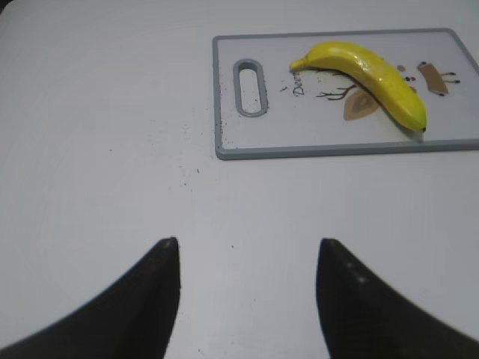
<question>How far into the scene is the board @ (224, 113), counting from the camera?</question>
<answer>46.4 centimetres, roughly.</answer>
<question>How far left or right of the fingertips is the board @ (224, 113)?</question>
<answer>About 2.5 centimetres left.</answer>
